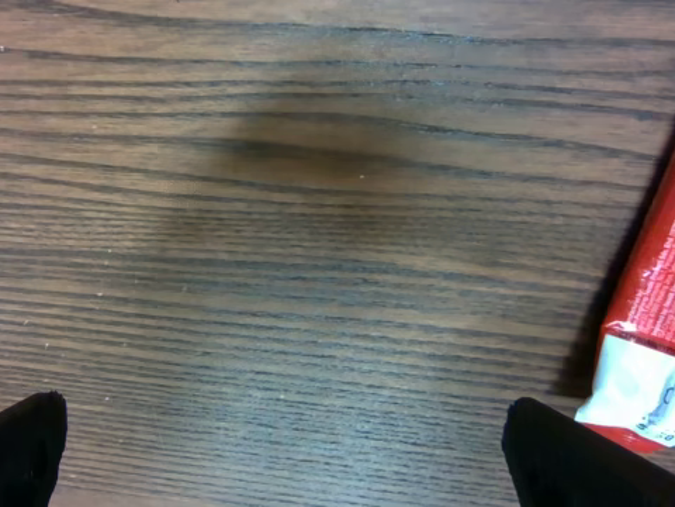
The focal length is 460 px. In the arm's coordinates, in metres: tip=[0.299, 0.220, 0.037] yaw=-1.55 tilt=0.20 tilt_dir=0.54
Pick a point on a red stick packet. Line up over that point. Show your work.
Red stick packet: at (668, 365)
Where the gripper would land: (303, 330)
Error right in the picture ≈ 0.091 m
Error up in the picture ≈ 0.003 m
Picture right, in the arm's axes = (cos(yaw), sin(yaw)) = (cos(-1.55), sin(-1.55)) = (0.021, -1.000)
Picture up, in the arm's axes = (-sin(yaw), cos(yaw)) = (1.000, 0.021)
Move = error right × picture right + error up × picture up = 0.091 × (0.021, -1.000) + 0.003 × (1.000, 0.021) = (0.005, -0.091) m
New position = tip + move = (0.299, 0.220) + (0.005, -0.091) = (0.304, 0.129) m
Length of the move = √(0.005² + (-0.091)²) = 0.091 m
Lined up to begin with (within 0.02 m)? 0.091 ≥ 0.02, so no
